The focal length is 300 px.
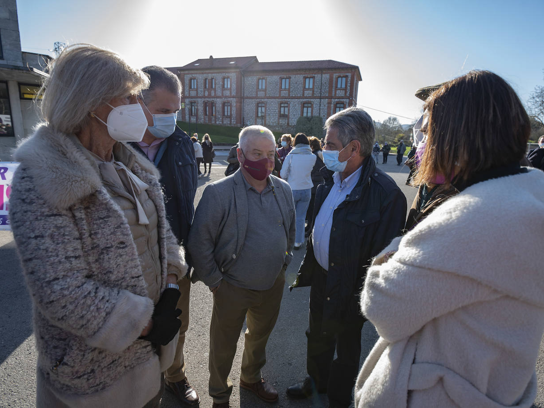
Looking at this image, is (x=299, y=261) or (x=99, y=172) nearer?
(x=99, y=172)

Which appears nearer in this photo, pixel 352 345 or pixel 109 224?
pixel 109 224

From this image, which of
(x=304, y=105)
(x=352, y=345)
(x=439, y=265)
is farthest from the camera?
(x=304, y=105)

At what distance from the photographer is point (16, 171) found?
121 cm

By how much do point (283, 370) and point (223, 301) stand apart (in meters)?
1.09

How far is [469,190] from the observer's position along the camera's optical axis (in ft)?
3.50

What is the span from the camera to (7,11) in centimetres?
1204

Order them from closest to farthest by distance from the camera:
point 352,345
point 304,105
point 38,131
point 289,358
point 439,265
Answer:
point 439,265 → point 38,131 → point 352,345 → point 289,358 → point 304,105

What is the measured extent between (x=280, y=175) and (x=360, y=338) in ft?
13.7

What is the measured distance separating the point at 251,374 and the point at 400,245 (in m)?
2.01

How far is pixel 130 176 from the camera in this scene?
1.62m

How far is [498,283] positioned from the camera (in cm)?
92

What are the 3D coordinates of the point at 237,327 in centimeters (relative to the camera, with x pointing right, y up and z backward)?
(-27, -97, -238)

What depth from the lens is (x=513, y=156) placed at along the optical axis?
1.12 metres

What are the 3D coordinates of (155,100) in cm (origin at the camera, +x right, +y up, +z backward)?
(-92, 82, -241)

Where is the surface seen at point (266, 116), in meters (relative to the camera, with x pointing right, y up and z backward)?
(-0.80, 13.43, -46.64)

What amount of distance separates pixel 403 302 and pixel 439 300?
11 centimetres

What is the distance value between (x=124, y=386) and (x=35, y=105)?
1.46m

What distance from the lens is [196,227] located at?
2231 millimetres

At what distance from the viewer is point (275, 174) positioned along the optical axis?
6.45 metres

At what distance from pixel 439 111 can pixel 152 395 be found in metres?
1.97

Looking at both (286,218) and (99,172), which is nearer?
(99,172)

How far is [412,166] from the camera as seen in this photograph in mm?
3516
